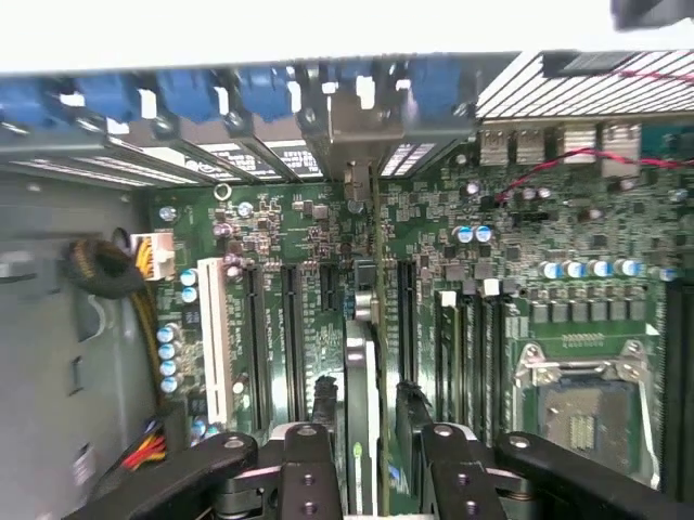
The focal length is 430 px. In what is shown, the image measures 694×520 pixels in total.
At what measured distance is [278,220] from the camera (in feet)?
0.745

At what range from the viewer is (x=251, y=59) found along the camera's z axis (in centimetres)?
7.5

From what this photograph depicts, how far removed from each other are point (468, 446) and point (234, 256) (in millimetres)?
156

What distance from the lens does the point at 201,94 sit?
10.5 centimetres

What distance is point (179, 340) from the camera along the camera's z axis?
231 millimetres

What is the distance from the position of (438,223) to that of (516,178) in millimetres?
47

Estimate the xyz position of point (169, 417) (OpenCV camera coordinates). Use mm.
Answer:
(-91, 79, 218)

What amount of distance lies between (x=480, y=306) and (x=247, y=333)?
0.411ft

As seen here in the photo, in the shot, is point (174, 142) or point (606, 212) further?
point (606, 212)

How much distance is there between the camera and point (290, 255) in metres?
0.228

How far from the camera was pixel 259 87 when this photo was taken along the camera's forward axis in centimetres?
10.4

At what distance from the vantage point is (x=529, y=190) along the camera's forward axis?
21.1 cm

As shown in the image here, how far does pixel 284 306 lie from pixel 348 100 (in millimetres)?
136

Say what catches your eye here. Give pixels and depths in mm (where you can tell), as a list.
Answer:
- gpu [362,433]
- motherboard [434,248]: 227 mm

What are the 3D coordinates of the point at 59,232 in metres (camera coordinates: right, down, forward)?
(-0.114, -0.013, 0.168)

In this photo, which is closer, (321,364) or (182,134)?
(182,134)

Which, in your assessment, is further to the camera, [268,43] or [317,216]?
[317,216]

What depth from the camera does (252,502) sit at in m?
0.091
